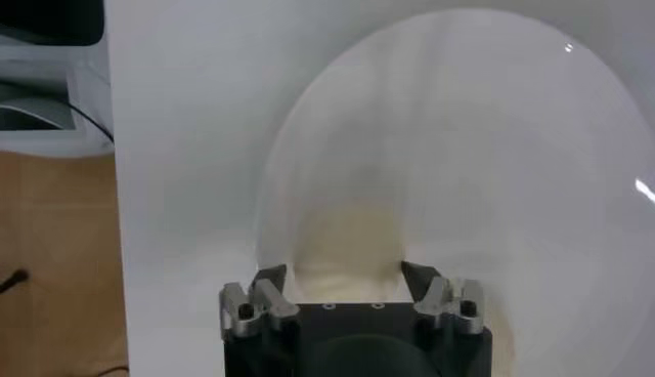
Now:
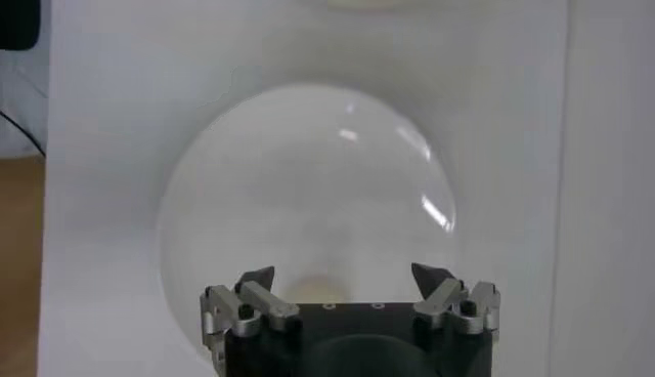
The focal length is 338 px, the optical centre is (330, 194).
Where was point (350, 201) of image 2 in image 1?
[506, 178]
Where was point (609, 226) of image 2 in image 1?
out of view
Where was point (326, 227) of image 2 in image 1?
[474, 217]
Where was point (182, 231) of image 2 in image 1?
[286, 232]
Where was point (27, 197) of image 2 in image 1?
[109, 192]
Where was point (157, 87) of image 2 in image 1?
[238, 38]
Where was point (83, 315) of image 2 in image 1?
[174, 342]
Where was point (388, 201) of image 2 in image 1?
[559, 174]
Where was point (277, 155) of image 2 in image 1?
[405, 119]
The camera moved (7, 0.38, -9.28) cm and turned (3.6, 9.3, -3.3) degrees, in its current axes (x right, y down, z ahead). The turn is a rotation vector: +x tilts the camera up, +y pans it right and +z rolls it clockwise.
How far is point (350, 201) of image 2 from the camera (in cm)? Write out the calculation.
In image 1: (506, 178)
Lens distortion: small
Corrected for the turn = (506, 178) rotated by (-3.6, -9.3, 3.3) degrees = (441, 208)
Disparity in x = 441 - 350 = 91 px
Pixels from centre = 441 - 330 = 111 px
Depth = (focal length · move right - pixels from centre · move ahead) / disparity = (338 · 7 - 111 · (-9.28)) / 91 = (2366 - (-1030.08)) / 91 = 3396.08 / 91 = 37.3 cm
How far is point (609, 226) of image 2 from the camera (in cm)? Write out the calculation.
In image 1: out of view, so can't triangulate
Depth ≈ 47.9 cm
